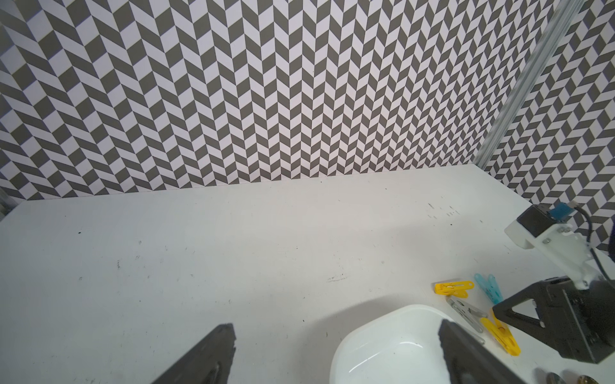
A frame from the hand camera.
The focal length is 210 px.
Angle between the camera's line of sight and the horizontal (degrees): 36
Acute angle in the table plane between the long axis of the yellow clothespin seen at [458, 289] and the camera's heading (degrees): 89
